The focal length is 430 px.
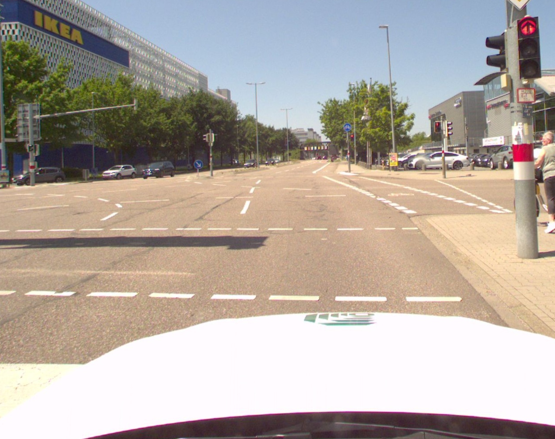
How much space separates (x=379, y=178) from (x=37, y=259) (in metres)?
19.4

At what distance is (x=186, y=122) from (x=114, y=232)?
204 ft

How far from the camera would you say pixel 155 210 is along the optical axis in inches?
498

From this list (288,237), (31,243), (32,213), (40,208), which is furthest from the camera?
(40,208)

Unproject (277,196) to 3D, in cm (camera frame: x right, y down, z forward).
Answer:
(9, -78, 1503)

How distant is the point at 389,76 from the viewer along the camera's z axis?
92.9 ft

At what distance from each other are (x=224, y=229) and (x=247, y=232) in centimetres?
60

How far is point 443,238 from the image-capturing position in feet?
23.8

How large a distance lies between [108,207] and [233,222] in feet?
20.1

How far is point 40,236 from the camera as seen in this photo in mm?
9253

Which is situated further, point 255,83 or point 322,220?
point 255,83

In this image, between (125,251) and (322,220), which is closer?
(125,251)

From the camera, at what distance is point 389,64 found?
92.4ft

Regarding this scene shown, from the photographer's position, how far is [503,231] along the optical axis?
7383 millimetres

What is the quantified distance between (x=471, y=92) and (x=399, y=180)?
5721cm

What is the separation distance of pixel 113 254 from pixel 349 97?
6133 cm

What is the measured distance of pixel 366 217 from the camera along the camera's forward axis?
31.7ft

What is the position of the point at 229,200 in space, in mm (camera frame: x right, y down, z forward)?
(-1438, -636, 14382)

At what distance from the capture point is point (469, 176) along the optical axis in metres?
21.7

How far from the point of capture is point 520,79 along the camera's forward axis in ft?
150

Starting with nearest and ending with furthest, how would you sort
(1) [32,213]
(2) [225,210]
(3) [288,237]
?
(3) [288,237]
(2) [225,210]
(1) [32,213]

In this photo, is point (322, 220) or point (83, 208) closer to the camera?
point (322, 220)

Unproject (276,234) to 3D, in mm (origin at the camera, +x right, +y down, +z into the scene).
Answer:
(38, 251, 8204)
